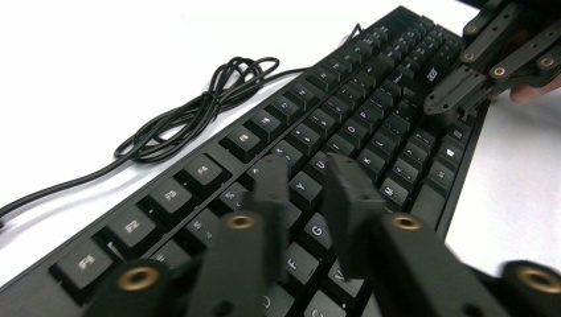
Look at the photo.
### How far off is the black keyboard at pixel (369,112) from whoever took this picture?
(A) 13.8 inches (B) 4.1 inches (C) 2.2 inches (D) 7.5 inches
(D) 7.5 inches

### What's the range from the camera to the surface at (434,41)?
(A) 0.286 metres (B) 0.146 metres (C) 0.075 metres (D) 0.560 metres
(A) 0.286 metres

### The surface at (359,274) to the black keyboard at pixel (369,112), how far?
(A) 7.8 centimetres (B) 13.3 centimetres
(B) 13.3 centimetres

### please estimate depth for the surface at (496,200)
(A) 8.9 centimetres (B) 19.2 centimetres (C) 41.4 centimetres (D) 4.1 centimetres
(B) 19.2 centimetres

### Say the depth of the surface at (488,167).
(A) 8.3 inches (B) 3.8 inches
(A) 8.3 inches

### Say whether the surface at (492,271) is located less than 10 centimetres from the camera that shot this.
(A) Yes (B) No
(B) No

